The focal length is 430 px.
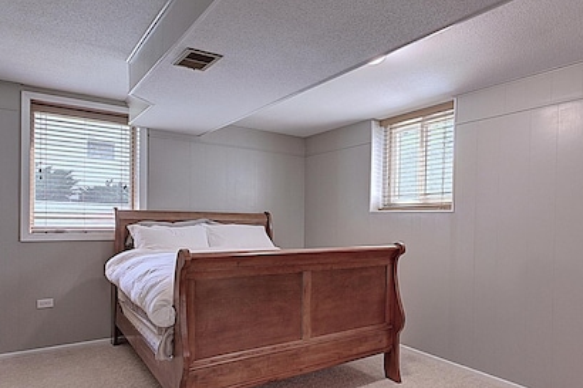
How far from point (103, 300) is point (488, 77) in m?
3.74

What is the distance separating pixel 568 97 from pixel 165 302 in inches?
108

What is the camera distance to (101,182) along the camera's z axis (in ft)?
13.6

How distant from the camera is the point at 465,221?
3.26 m

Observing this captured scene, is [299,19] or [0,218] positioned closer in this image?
[299,19]

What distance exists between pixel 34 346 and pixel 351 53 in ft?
11.6

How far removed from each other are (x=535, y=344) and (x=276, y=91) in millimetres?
2470

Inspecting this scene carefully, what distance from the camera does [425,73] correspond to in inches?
117

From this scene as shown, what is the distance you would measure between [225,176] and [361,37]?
2947 mm

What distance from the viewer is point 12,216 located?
12.2 feet

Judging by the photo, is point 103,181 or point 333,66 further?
point 103,181

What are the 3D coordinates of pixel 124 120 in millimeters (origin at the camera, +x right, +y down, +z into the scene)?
(-1560, -685, 4267)

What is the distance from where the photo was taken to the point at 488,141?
3134 millimetres

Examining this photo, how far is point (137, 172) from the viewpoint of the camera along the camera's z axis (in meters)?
4.28

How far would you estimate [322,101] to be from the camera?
380 cm

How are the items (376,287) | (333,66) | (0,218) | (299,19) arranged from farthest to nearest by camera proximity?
(0,218)
(376,287)
(333,66)
(299,19)

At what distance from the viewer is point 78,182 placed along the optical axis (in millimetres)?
4034

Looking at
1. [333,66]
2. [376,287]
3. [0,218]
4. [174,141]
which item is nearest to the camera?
[333,66]

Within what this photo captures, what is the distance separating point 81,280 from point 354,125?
9.87ft

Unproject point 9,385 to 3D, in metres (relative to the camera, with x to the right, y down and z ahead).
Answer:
(-1.92, 1.32, 3.01)

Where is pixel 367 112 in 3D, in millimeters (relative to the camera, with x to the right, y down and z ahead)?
(746, -772, 4109)

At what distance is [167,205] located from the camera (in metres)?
4.36

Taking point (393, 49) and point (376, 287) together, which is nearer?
point (393, 49)
